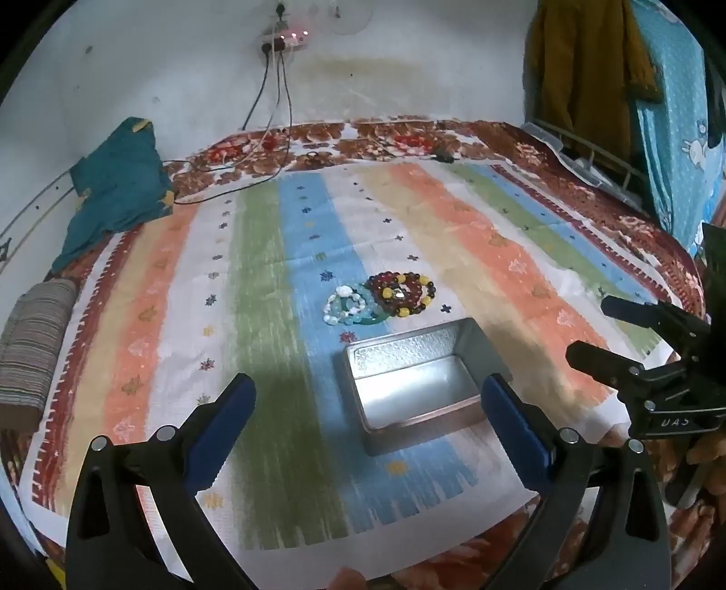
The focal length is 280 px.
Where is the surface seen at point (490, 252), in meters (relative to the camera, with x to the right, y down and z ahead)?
(0.226, -0.088, 0.475)

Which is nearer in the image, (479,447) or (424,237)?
(479,447)

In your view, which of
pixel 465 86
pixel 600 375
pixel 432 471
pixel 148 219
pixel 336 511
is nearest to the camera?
pixel 600 375

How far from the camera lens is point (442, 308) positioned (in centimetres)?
37.8

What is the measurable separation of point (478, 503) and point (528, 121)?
156.8cm

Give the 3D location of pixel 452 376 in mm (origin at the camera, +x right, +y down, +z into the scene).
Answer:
(96, 87, 298)

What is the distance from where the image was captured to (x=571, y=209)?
0.666 metres

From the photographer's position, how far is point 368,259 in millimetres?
448

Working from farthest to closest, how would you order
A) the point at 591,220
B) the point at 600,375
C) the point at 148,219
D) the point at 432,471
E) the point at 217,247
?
the point at 591,220
the point at 148,219
the point at 217,247
the point at 432,471
the point at 600,375

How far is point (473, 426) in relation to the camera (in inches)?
9.86

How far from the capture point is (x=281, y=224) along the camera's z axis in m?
0.531

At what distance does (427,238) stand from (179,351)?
0.445 metres

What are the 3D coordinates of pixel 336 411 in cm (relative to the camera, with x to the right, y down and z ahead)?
(-3.2, 11.5, 27.0)

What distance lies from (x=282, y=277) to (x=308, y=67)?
874mm

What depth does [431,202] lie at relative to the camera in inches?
23.55

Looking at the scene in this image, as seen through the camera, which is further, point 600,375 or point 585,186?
point 585,186

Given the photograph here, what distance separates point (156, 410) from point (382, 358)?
0.283m

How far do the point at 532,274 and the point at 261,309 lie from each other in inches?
17.85

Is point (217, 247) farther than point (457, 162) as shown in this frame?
No

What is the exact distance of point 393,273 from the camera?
412mm

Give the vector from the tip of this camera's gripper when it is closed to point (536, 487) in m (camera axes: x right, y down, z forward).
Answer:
(0.048, 0.019, -0.075)

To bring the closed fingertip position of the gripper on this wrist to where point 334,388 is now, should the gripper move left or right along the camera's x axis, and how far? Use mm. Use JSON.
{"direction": "left", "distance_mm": 36}

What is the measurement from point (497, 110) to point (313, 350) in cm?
138.3

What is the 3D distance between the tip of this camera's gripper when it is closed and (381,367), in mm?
170

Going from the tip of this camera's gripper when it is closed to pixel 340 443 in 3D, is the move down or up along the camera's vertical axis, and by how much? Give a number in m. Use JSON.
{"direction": "down", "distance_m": 0.105}

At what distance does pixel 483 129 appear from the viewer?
3.198ft

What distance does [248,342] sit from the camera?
12.91 inches
